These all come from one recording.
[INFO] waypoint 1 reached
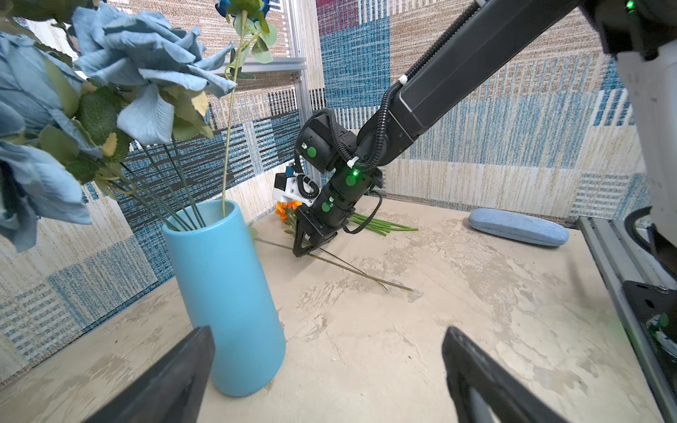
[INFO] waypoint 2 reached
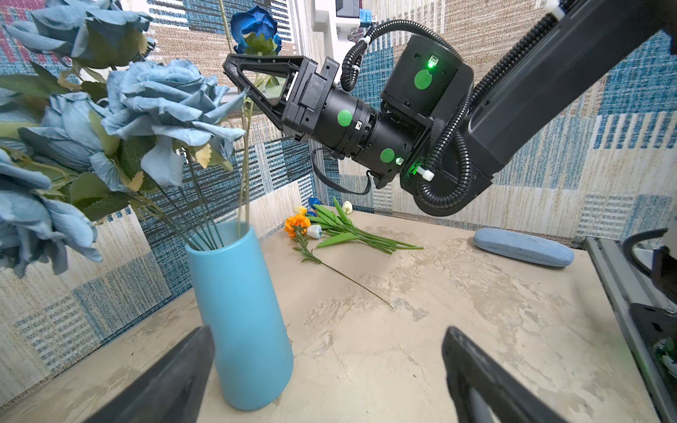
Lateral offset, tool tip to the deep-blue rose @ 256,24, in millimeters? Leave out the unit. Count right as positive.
-89
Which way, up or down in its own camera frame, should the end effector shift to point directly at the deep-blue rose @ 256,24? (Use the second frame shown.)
up
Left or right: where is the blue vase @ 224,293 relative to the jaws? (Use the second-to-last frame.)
left
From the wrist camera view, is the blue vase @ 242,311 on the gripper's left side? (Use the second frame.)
yes
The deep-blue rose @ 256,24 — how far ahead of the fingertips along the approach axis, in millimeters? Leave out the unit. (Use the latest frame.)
338
